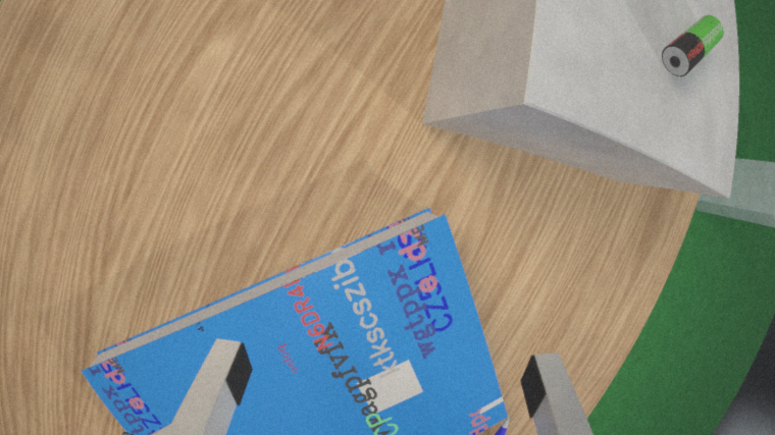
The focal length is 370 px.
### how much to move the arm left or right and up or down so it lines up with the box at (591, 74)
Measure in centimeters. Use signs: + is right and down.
[6.9, -8.8]

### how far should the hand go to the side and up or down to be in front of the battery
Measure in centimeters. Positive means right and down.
[12.3, -10.9]

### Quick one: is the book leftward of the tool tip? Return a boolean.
True

